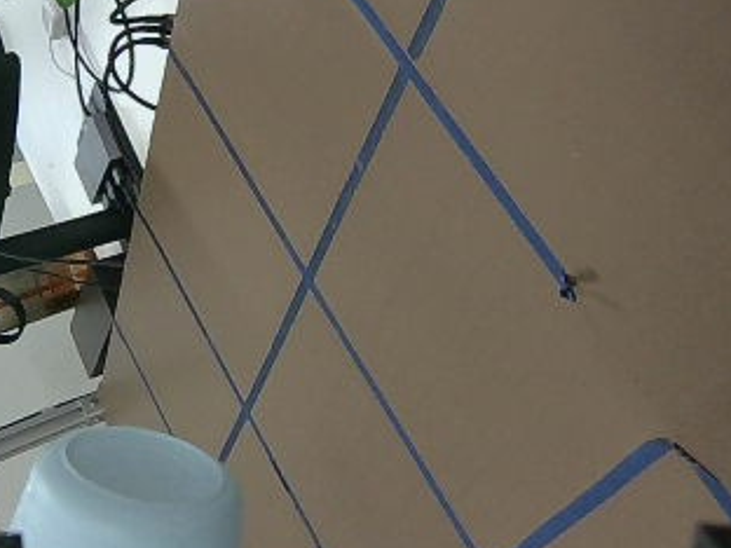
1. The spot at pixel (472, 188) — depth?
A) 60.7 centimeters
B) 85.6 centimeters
A
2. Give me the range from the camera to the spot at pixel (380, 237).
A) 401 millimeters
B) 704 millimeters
B
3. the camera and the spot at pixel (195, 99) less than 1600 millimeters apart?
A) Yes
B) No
A
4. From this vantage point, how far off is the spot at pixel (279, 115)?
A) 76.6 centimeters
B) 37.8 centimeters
A
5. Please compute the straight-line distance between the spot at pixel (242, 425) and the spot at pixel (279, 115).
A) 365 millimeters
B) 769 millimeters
A
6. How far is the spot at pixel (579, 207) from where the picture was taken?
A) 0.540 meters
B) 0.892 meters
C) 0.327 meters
A
